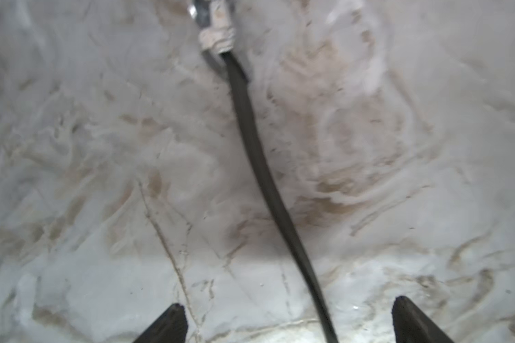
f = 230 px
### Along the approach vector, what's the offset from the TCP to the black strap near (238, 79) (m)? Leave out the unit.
0.089

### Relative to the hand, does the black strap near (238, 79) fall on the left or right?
left

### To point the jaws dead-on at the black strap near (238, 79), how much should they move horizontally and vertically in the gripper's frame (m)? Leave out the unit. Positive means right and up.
(-0.026, 0.077)

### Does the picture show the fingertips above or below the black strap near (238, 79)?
below

